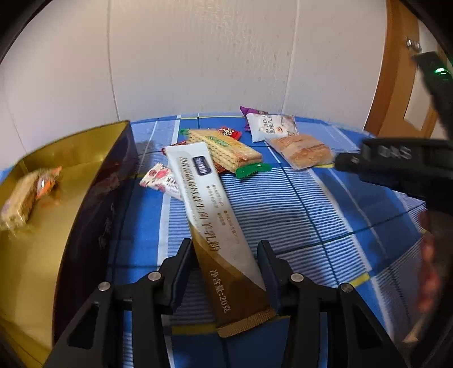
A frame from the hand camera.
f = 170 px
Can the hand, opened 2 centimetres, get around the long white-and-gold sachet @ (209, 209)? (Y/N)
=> N
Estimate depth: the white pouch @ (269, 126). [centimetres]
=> 24.4 centimetres
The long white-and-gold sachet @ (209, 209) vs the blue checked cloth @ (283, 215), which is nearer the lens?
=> the long white-and-gold sachet
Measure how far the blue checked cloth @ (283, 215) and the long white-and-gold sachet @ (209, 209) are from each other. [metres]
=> 0.070 metres
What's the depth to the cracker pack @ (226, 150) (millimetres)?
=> 172 millimetres
